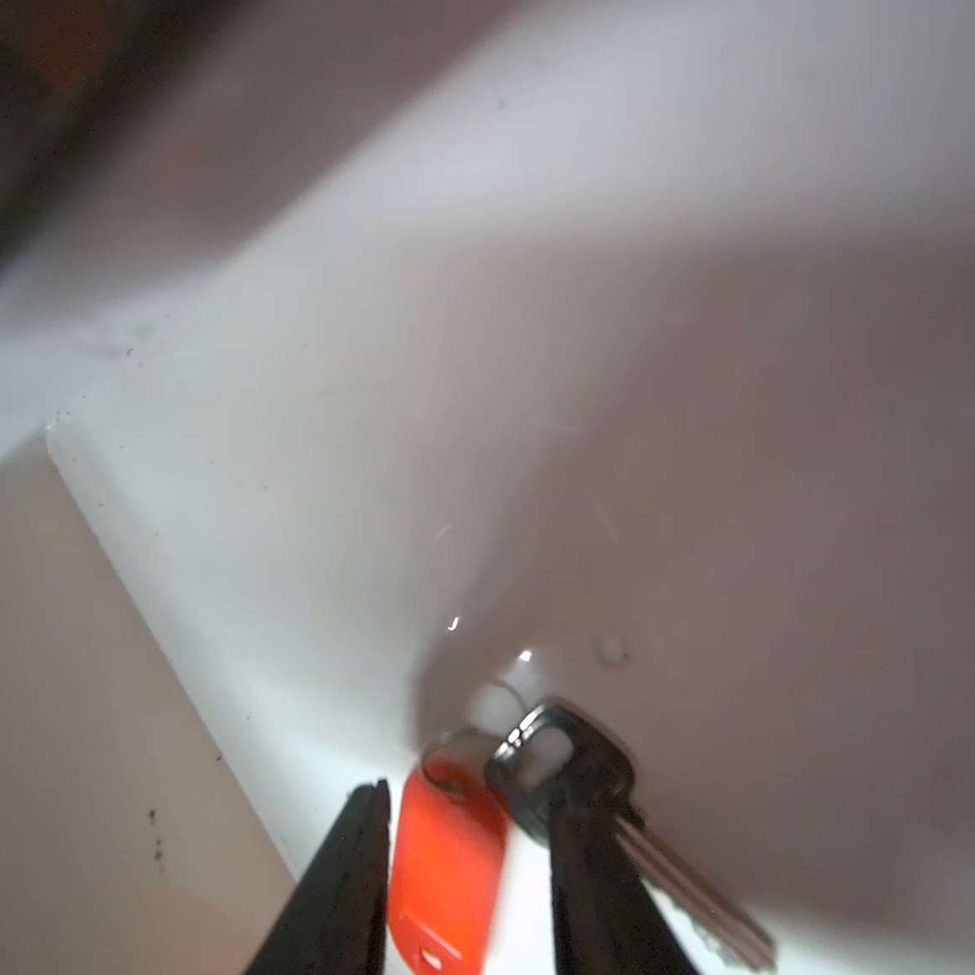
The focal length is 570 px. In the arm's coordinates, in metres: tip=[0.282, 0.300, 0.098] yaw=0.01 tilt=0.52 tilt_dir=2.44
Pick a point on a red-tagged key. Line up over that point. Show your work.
Red-tagged key: pixel (451, 825)
Going straight down, the gripper lands at: (481, 791)
Gap right in the picture ~ -0.005 m
Gap up in the picture ~ -0.007 m
Picture right, in the arm's axes = (cos(yaw), sin(yaw)) = (cos(0.01), sin(0.01)) = (1.000, 0.010)
Picture up, in the arm's axes = (-sin(yaw), cos(yaw)) = (-0.010, 1.000)
Move = gap right * picture right + gap up * picture up = -0.005 * (1.000, 0.010) + (-0.007) * (-0.010, 1.000) = (-0.005, -0.007) m
New position = tip + move = (0.282, 0.300) + (-0.005, -0.007) = (0.277, 0.293) m
Distance to move = sqrt((-0.005)**2 + (-0.007)**2) = 0.009 m
Lined up before moving (within 0.02 m)? 0.009 < 0.02, so yes
